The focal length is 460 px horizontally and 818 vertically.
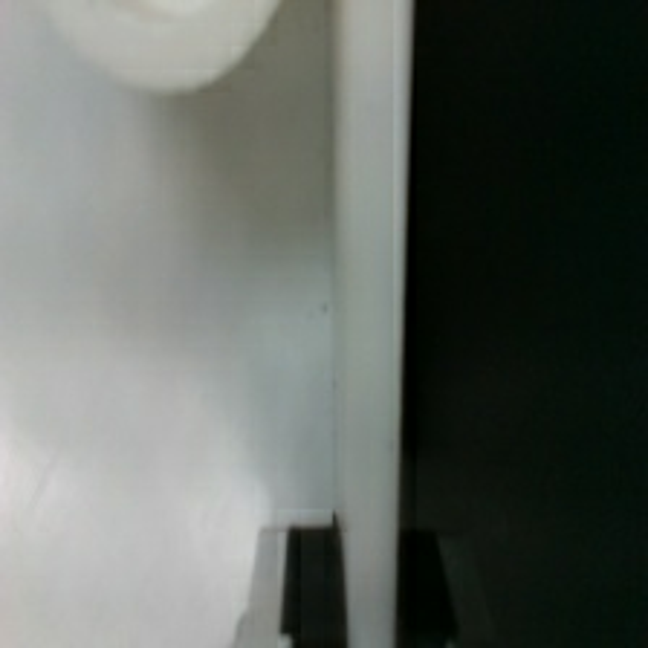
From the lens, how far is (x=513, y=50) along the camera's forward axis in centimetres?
8.6

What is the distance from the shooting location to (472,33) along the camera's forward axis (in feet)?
0.280
